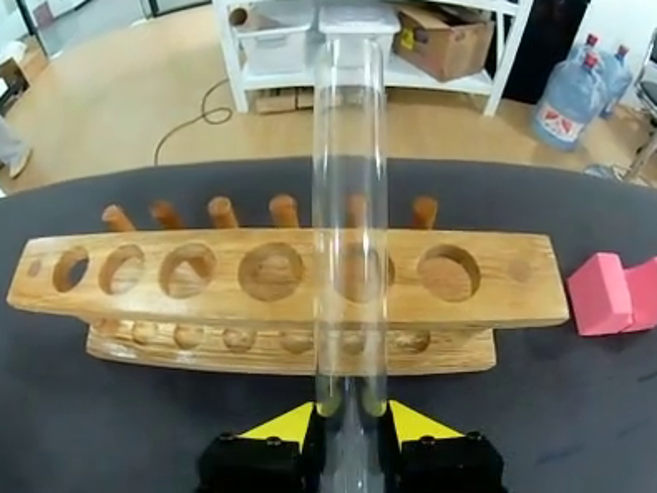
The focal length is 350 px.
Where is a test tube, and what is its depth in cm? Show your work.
Pixel: (352, 261)
Edge pixels: (315, 320), (385, 319)
Apparent span = √((385 - 315)² + (320 - 319)²) = 70 px
Actual span ≈ 1.9 cm
Distance from the camera = focal length × actual span / apparent span = 350 × 1.9 / 70 = 9.5 cm
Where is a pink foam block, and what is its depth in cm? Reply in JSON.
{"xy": [651, 281], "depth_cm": 18.0}
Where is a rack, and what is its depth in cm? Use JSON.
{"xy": [244, 82], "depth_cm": 125.0}
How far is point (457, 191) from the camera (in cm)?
24.2
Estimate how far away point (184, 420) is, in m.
0.164
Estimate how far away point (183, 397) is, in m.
0.170
